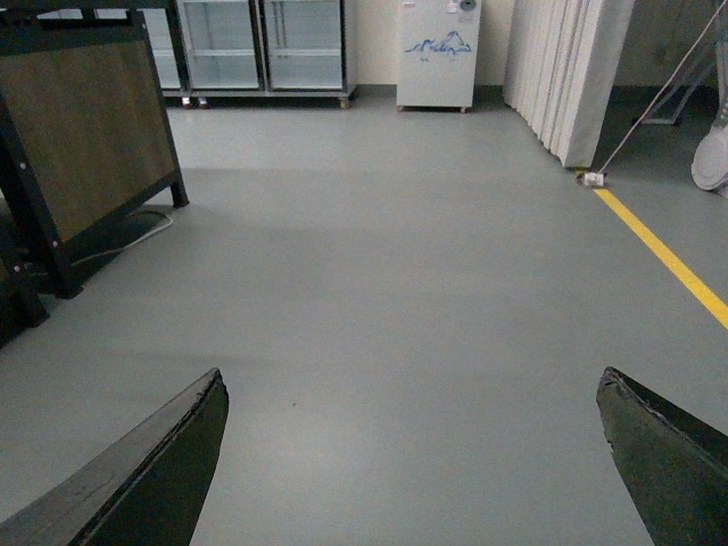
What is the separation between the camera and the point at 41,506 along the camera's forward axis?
6.4 centimetres

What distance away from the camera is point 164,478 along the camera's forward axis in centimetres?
7.7

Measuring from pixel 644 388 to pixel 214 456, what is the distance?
0.286 ft

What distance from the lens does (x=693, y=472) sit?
72mm

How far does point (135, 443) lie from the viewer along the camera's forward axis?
0.076 metres

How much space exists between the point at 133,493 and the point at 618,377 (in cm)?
9.2

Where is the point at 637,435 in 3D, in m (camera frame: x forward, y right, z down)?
(0.084, 0.051, 0.029)

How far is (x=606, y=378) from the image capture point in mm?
96

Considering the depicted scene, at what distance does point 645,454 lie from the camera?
8.2cm

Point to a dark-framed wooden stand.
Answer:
(79, 148)

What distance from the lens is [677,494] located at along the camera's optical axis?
0.075m

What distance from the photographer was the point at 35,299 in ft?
3.507

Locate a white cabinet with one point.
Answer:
(438, 51)

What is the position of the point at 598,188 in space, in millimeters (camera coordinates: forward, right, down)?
(1808, 941, -363)
